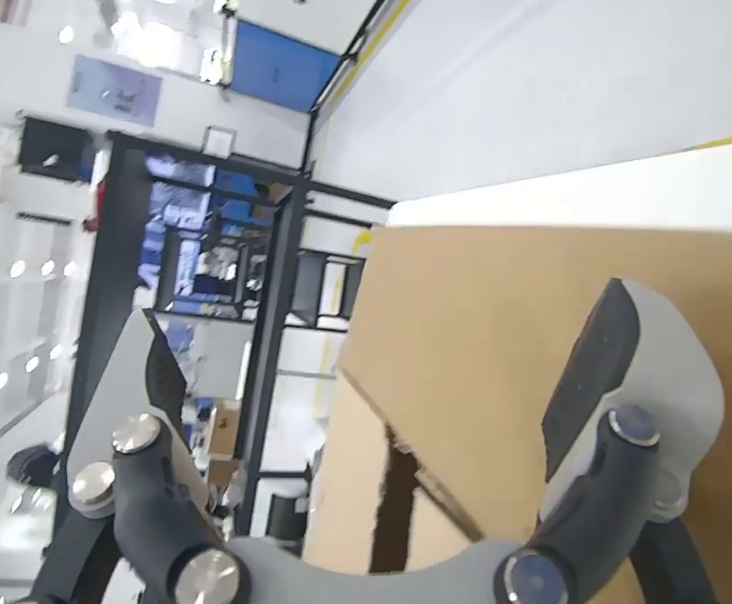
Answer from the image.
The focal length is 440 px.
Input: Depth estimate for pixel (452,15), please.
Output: Pixel (452,15) sits about 2076 millimetres away.
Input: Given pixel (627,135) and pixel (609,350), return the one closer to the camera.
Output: I'd say pixel (609,350).
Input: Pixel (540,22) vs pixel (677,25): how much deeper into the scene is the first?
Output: Around 505 millimetres deeper.
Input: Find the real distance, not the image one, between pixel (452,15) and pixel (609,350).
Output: I get 2488 millimetres.
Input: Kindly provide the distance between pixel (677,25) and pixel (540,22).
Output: approx 616 millimetres
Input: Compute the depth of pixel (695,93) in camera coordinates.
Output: I'd estimate 861 millimetres.
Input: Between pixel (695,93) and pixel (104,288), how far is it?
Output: My estimate is 1315 millimetres.
